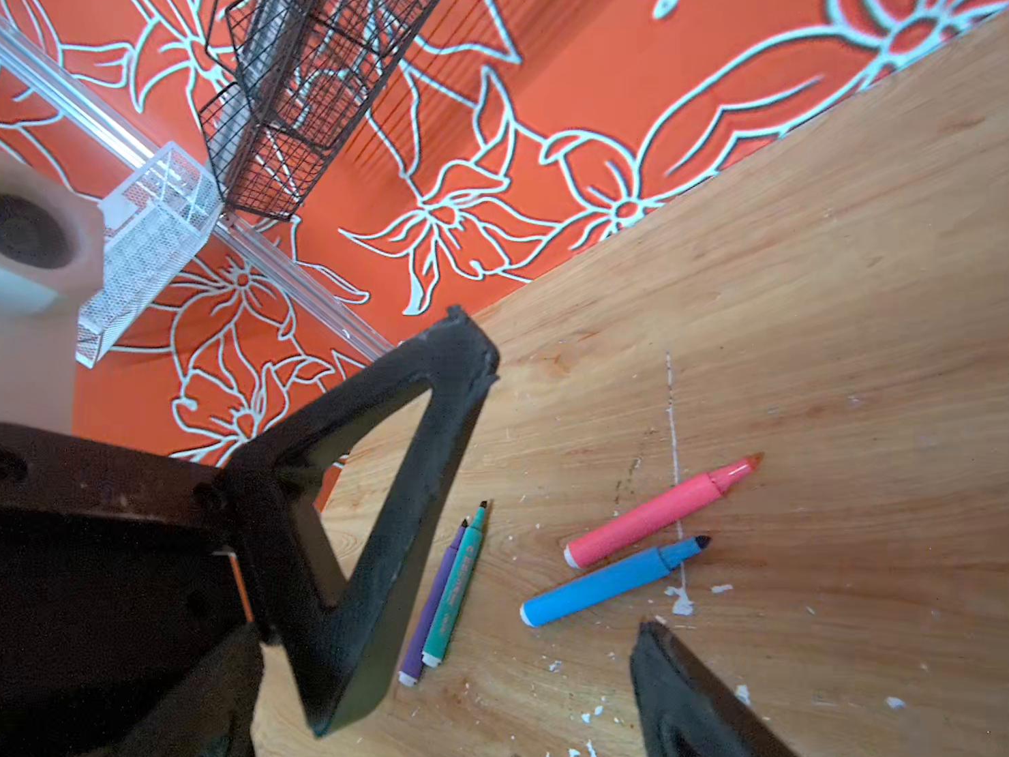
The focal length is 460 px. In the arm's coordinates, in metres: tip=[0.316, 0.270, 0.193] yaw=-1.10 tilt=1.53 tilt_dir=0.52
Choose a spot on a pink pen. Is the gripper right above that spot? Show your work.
Pink pen: at (705, 487)
Where the gripper would land: (442, 646)
Error right in the image ≈ 0.037 m
Error up in the image ≈ 0.132 m
Image right, in the arm's axes = (cos(yaw), sin(yaw)) = (cos(-1.10), sin(-1.10)) = (0.454, -0.891)
Image up, in the arm's axes = (-sin(yaw), cos(yaw)) = (0.891, 0.454)
Move = error right · image right + error up · image up = 0.037 · (0.454, -0.891) + 0.132 · (0.891, 0.454) = (0.134, 0.027) m
New position = tip + move = (0.316, 0.270) + (0.134, 0.027) = (0.450, 0.297) m
Length of the move = √(0.134² + 0.027²) = 0.137 m
Lined up (within 0.02 m)? 0.137 ≥ 0.02, so no
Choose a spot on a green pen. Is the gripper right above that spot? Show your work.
Green pen: at (455, 590)
Where the gripper would land: (442, 646)
Error right in the image ≈ -0.156 m (measured in the arm's xy plane; from this camera angle, the point appears right of the landing spot)
Error up in the image ≈ 0.177 m
Image right, in the arm's axes = (cos(yaw), sin(yaw)) = (cos(-1.10), sin(-1.10)) = (0.454, -0.891)
Image up, in the arm's axes = (-sin(yaw), cos(yaw)) = (0.891, 0.454)
Move = error right · image right + error up · image up = -0.156 · (0.454, -0.891) + 0.177 · (0.891, 0.454) = (0.087, 0.219) m
New position = tip + move = (0.316, 0.270) + (0.087, 0.219) = (0.403, 0.489) m
Length of the move = √(0.087² + 0.219²) = 0.236 m
Lined up (within 0.02 m)? 0.236 ≥ 0.02, so no
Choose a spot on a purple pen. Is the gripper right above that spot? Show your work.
Purple pen: at (410, 675)
Where the gripper would land: (442, 646)
Error right in the image ≈ -0.208 m
Error up in the image ≈ 0.137 m (measured in the arm's xy plane; from this camera angle, the point appears below the landing spot)
Image right, in the arm's axes = (cos(yaw), sin(yaw)) = (cos(-1.10), sin(-1.10)) = (0.454, -0.891)
Image up, in the arm's axes = (-sin(yaw), cos(yaw)) = (0.891, 0.454)
Move = error right · image right + error up · image up = -0.208 · (0.454, -0.891) + 0.137 · (0.891, 0.454) = (0.028, 0.248) m
New position = tip + move = (0.316, 0.270) + (0.028, 0.248) = (0.344, 0.518) m
Length of the move = √(0.028² + 0.248²) = 0.250 m
Lined up (within 0.02 m)? 0.250 ≥ 0.02, so no
